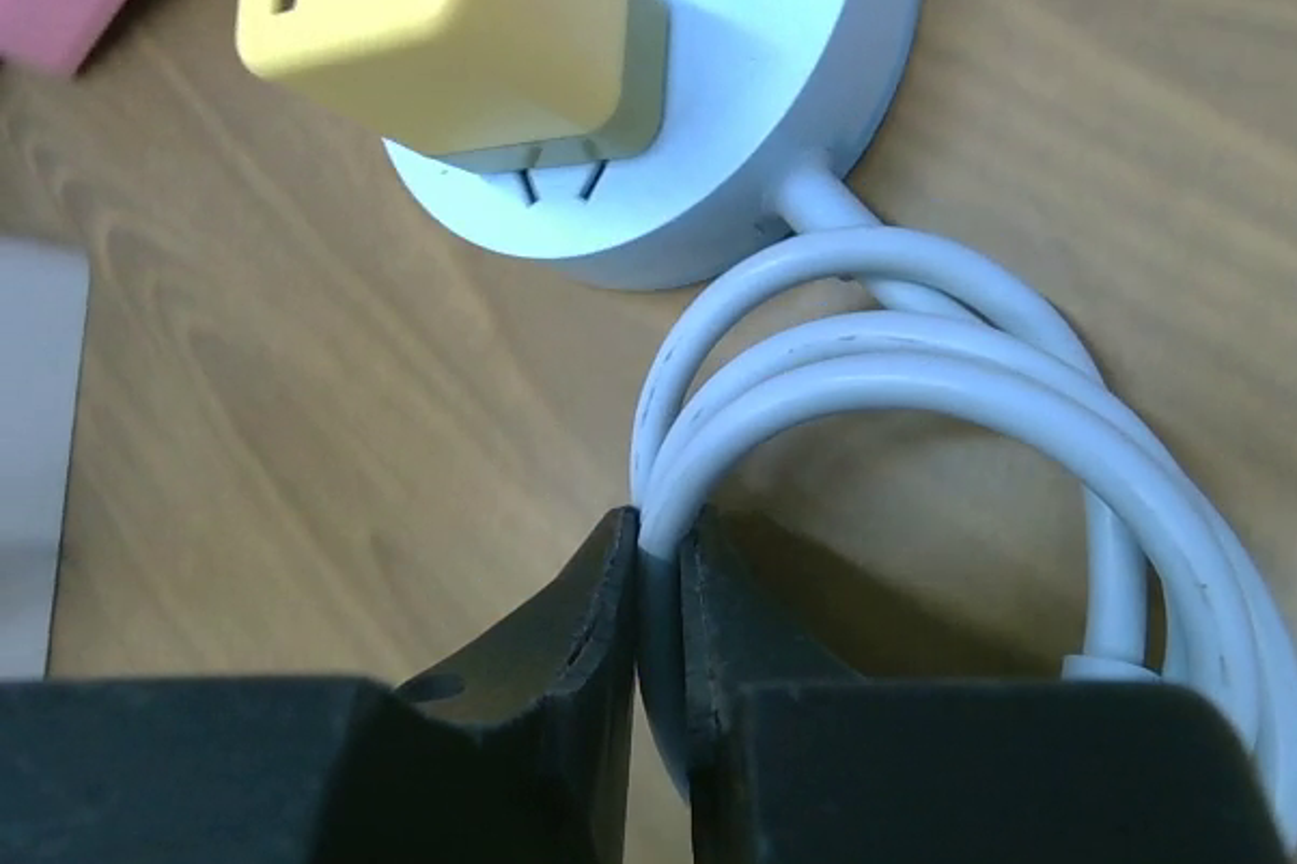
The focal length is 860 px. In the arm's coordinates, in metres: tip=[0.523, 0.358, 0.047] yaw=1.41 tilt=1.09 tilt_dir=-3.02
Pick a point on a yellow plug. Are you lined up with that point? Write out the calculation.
Yellow plug: pixel (466, 22)
Where the gripper would land if lowered straight down: (682, 526)
Gap right in the image: about 0.012 m (measured in the arm's xy plane; from this camera angle, the point appears left of the landing spot)
Gap up in the image: about 0.056 m
Image right, in the arm's axes = (cos(yaw), sin(yaw)) = (cos(1.41), sin(1.41)) = (0.160, 0.987)
Image up, in the arm's axes = (-sin(yaw), cos(yaw)) = (-0.987, 0.160)
Move = gap right * image right + gap up * image up = 0.012 * (0.160, 0.987) + 0.056 * (-0.987, 0.160) = (-0.053, 0.021) m
Goal = tip + move = (0.523, 0.358) + (-0.053, 0.021) = (0.470, 0.379) m
Length of the move = sqrt((-0.053)^2 + 0.021^2) = 0.057 m
Lined up (within 0.02 m)? 0.057 >= 0.02, so no
